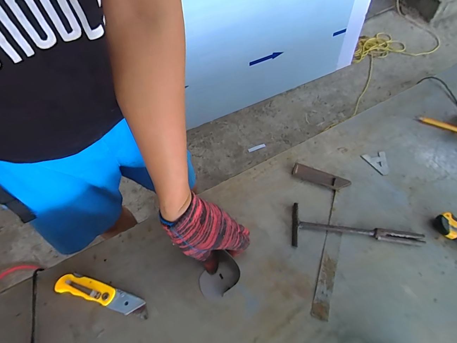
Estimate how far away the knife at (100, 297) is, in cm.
39.8
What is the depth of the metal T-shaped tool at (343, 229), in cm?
45.7
